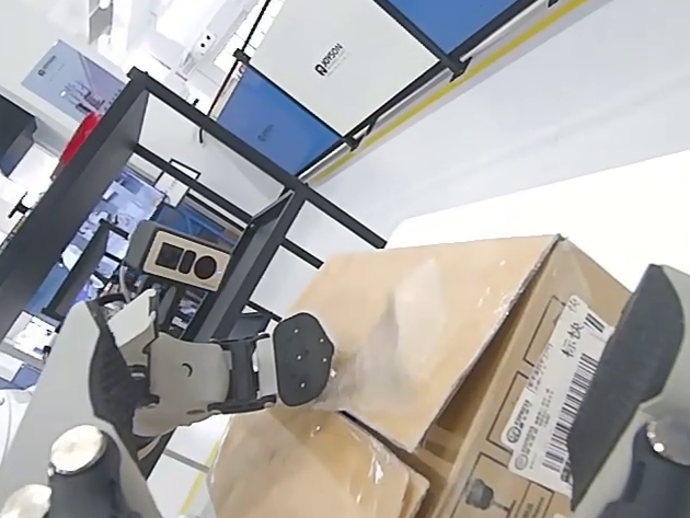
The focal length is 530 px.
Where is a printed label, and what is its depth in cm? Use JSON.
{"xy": [545, 411], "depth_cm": 24.0}
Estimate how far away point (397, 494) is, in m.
0.22
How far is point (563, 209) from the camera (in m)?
0.53
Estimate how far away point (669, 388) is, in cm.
7.5
